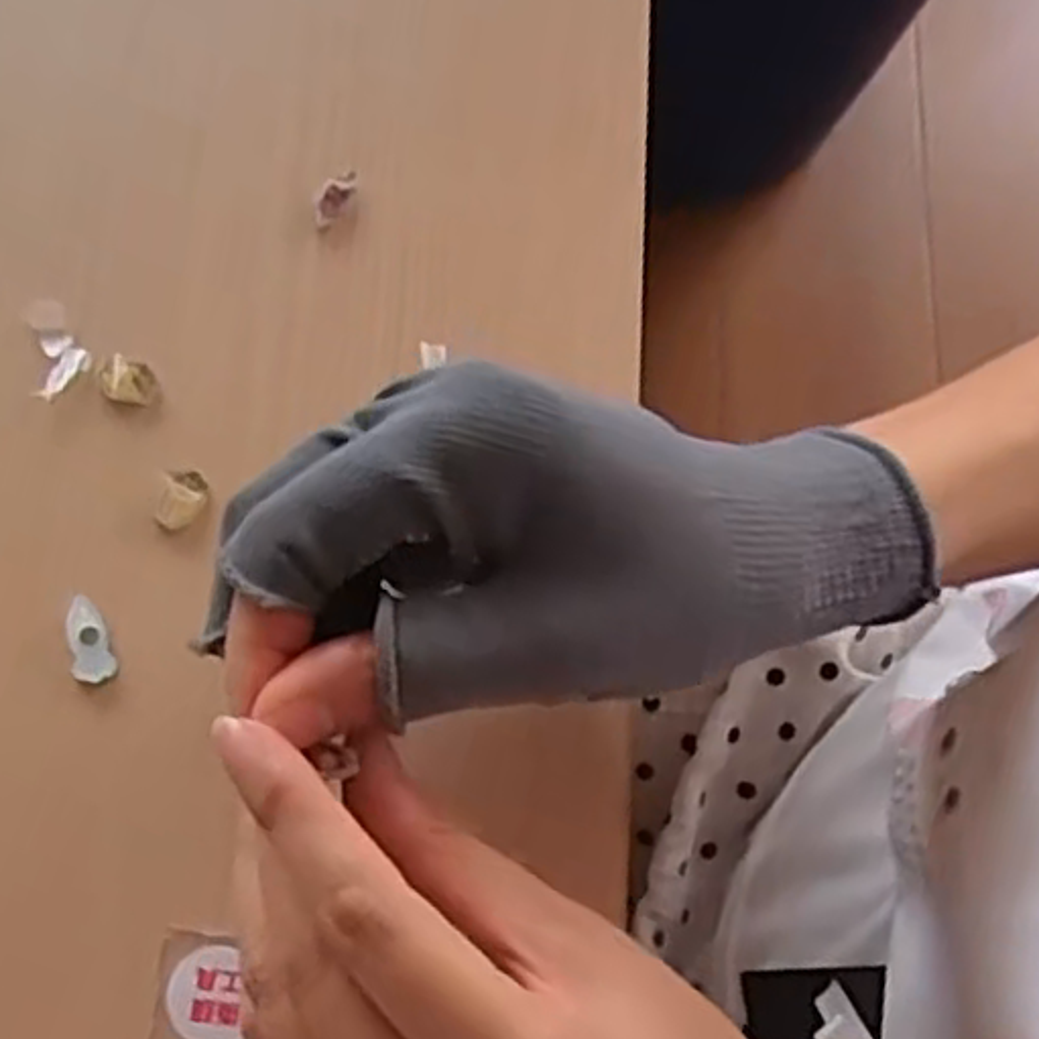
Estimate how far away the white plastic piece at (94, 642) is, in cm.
31.6
